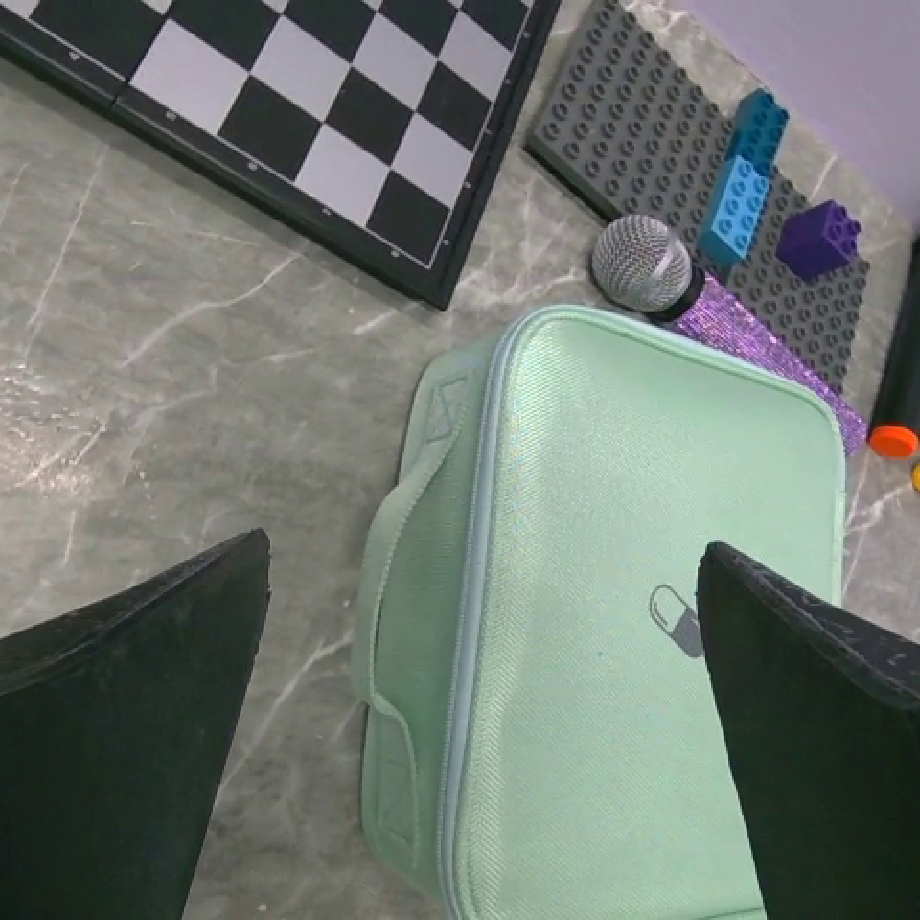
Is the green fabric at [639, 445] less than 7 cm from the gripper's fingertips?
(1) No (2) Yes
(1)
